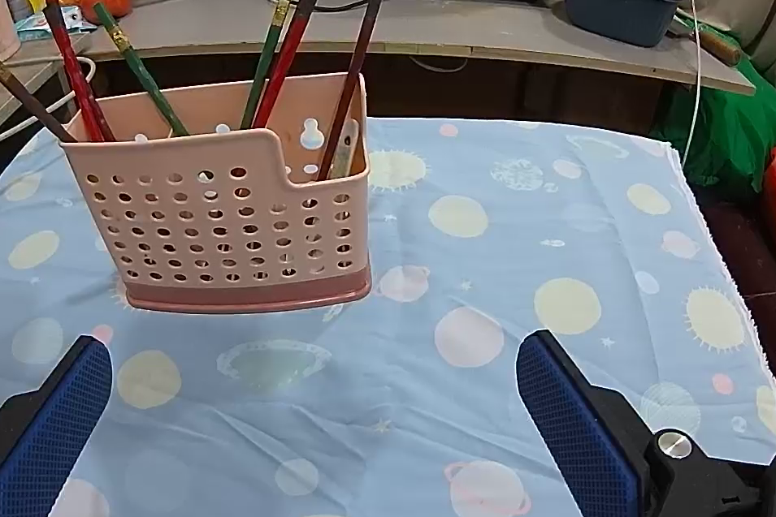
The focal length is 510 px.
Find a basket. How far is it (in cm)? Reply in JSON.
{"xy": [214, 221], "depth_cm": 30.0}
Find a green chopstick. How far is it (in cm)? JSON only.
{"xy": [129, 53], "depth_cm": 29.7}
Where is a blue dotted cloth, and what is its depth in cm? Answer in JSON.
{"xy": [327, 503], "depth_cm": 23.9}
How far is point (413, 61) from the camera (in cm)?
73.2
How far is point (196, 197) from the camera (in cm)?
28.9
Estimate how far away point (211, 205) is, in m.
0.29
